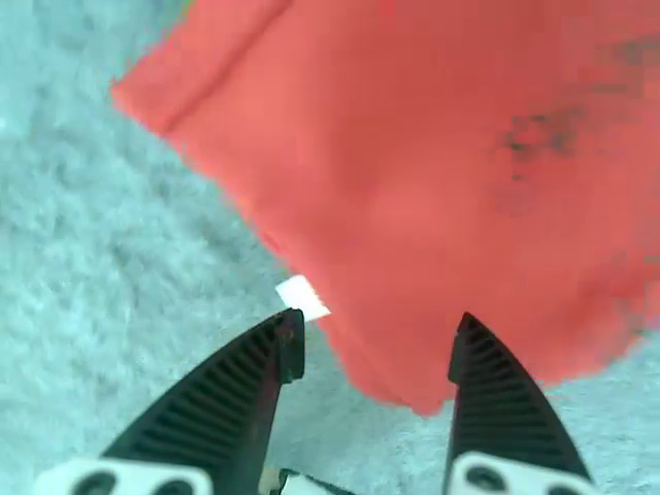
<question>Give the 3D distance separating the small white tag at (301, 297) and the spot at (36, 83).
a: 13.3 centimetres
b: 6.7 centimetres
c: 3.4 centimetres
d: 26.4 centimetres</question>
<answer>a</answer>
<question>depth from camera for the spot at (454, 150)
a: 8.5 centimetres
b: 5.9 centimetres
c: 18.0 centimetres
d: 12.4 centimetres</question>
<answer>c</answer>
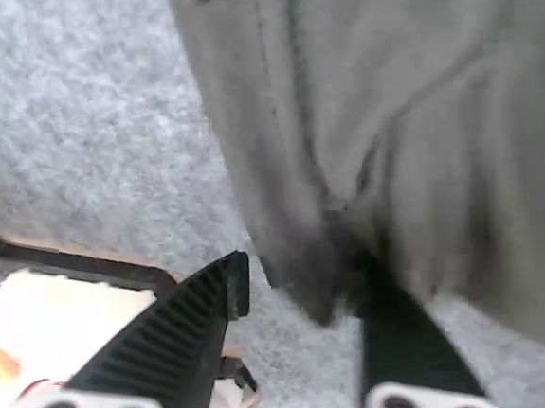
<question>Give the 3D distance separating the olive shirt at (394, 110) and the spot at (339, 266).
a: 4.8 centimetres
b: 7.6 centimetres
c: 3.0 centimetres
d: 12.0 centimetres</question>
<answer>a</answer>
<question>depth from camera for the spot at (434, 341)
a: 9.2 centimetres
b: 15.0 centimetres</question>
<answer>a</answer>
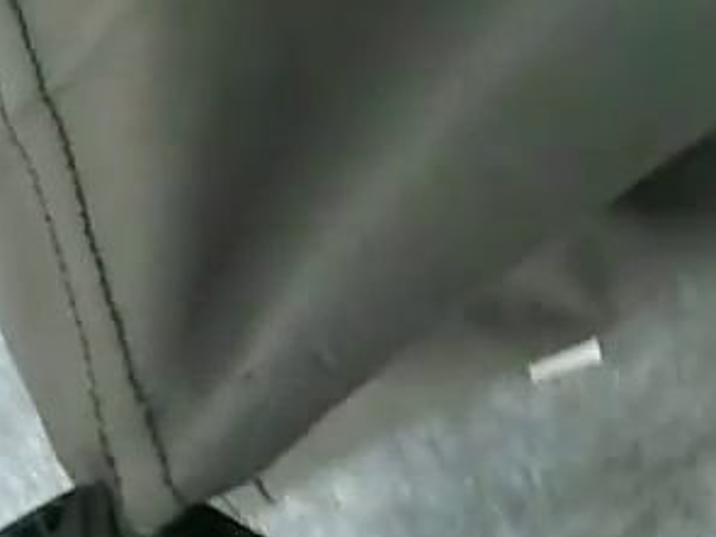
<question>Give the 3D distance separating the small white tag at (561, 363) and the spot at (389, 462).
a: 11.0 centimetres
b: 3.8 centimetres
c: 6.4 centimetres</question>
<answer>b</answer>
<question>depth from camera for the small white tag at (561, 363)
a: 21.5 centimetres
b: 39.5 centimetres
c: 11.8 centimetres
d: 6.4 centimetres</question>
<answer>a</answer>
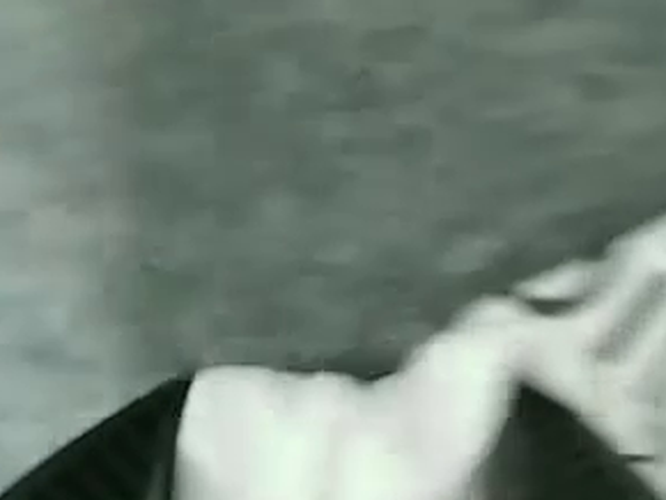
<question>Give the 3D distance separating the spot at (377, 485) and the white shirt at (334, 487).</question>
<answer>0.5 centimetres.</answer>
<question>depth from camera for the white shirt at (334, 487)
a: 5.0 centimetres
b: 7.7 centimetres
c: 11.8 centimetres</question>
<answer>c</answer>
